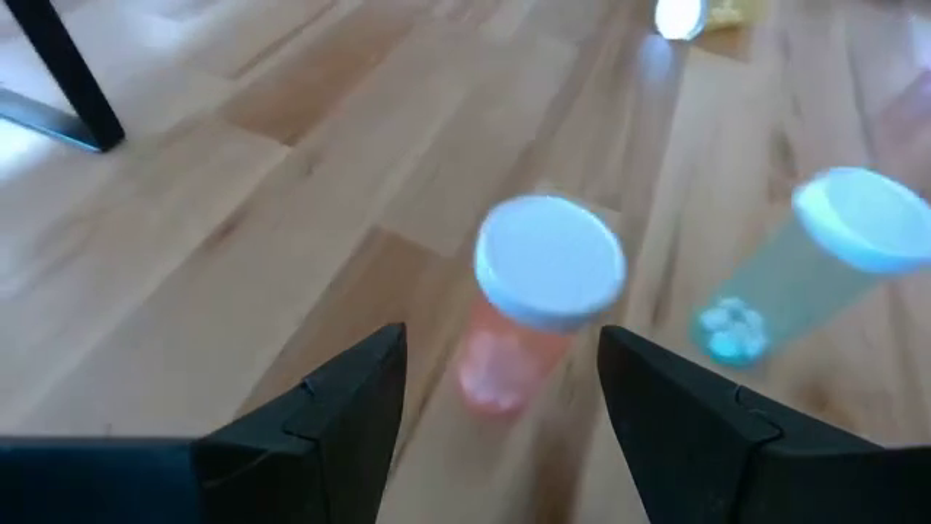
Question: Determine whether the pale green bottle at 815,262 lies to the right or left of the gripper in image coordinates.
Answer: Right.

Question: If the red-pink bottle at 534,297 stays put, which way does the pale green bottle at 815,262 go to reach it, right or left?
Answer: Left.

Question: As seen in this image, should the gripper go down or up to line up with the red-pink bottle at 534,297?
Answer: Up.

